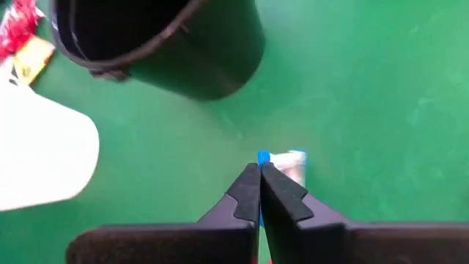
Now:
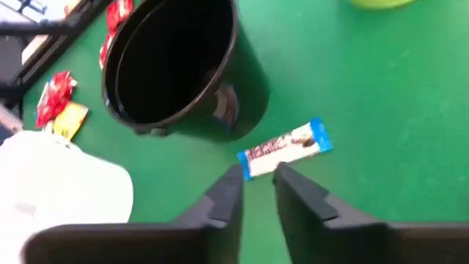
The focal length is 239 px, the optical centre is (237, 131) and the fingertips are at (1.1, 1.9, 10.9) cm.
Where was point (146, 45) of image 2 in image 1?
out of view
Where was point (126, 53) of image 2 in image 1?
out of view
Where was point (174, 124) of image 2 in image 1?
[135, 65]
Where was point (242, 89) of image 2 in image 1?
[227, 35]
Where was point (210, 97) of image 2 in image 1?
[183, 37]
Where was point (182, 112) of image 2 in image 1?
[146, 50]
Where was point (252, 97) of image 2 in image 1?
[241, 49]
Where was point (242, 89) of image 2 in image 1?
[227, 36]
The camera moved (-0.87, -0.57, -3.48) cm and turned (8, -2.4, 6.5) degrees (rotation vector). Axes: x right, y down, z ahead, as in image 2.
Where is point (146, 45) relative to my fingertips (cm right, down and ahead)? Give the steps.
Match in image 1: out of view, so can't triangulate
Estimated depth ≈ 25.7 cm
Right of the camera ≈ -10.0 cm
Down from the camera ≈ -9.3 cm
Offset = (right, down, depth) - fingertips = (-10.0, -9.3, 25.7) - (1.1, 1.9, 10.9) = (-11.1, -11.2, 14.8) cm
Is that point where the fingertips would close? no
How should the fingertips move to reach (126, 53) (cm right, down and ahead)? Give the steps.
Match in image 1: out of view, so can't triangulate
Estimated depth ≈ 24.6 cm
Right of the camera ≈ -11.6 cm
Down from the camera ≈ -8.2 cm
Offset = (right, down, depth) - fingertips = (-11.6, -8.2, 24.6) - (1.1, 1.9, 10.9) = (-12.7, -10.1, 13.7) cm
Is that point where the fingertips would close? no
